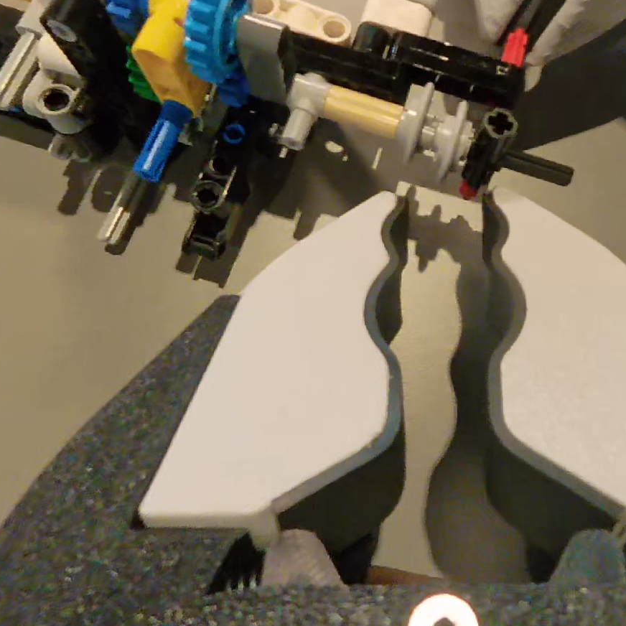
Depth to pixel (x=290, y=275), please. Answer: 10.3 cm.
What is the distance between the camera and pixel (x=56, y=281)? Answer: 15.8 cm.
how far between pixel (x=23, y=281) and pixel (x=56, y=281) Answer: 0.7 cm.
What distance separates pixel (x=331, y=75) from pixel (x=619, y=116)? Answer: 9.4 cm.
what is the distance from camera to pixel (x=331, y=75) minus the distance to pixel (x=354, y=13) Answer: -4.5 cm.
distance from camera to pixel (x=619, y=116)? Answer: 15.3 cm.
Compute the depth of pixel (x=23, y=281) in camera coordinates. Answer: 15.9 cm.
